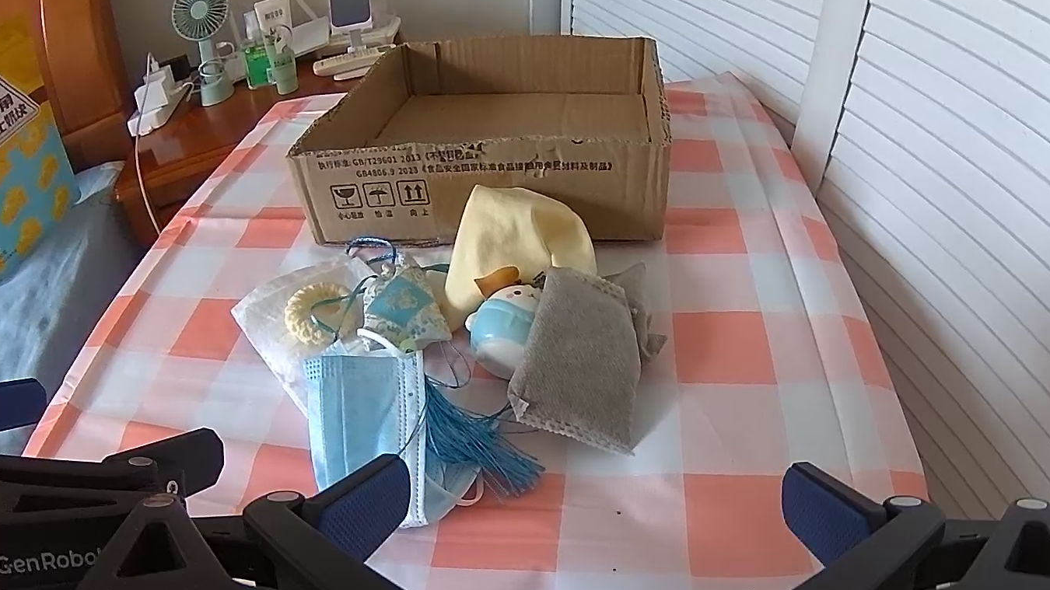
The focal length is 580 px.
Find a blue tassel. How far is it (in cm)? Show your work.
Location: (478, 450)
Edges: (424, 415), (541, 473)
Apparent size = sqrt((541 - 424)^2 + (473 - 415)^2) = 131 px
True size ≈ 6.1 cm
Distance from the camera = focal length * true size / apparent size = 580 * 6.1 / 131 = 27.0 cm
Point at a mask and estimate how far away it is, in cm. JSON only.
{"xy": [362, 411], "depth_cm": 24.9}
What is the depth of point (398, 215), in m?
0.371
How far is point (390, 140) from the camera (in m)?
0.471
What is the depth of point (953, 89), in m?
0.339
